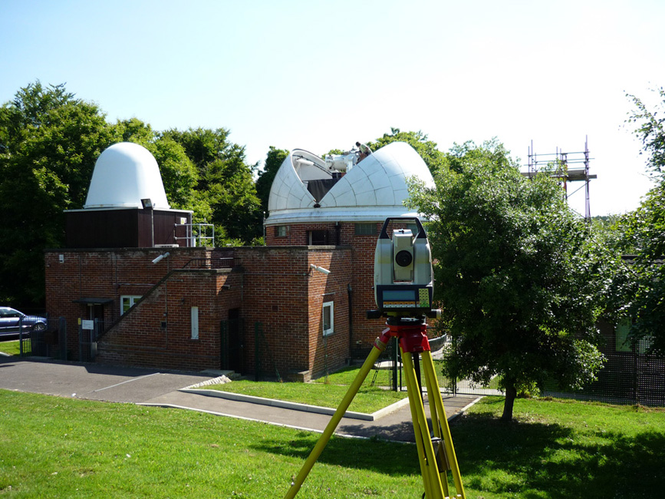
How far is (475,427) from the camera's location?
11.5 meters

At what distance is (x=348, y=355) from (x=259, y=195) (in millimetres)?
30172

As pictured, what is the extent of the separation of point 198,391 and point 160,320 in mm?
4755

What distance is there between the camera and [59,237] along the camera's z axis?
2756 centimetres

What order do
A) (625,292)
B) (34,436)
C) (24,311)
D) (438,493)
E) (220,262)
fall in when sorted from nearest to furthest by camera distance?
(438,493), (34,436), (625,292), (220,262), (24,311)

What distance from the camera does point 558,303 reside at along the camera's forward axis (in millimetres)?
10336

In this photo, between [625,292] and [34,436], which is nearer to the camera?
[34,436]

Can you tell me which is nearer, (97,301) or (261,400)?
(261,400)

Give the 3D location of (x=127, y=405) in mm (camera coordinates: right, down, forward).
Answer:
(-4461, 3400, 11992)

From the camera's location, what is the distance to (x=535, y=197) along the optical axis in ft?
38.3

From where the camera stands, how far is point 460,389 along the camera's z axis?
16.0m

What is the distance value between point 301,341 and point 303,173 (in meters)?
12.7

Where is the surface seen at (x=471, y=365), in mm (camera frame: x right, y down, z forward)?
(2942, 2462, 11664)

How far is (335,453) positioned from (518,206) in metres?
6.12

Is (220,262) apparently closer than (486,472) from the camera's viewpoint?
No

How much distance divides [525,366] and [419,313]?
7147mm

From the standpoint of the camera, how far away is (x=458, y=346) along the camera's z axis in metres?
12.0

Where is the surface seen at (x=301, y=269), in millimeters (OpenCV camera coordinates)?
(-1003, 648, 17562)

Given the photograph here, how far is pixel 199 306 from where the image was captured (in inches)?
674

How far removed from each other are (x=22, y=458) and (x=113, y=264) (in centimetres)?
1405

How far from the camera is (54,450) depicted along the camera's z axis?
7340 millimetres

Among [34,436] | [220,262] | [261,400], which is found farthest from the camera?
[220,262]

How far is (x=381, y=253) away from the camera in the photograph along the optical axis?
14.8 ft
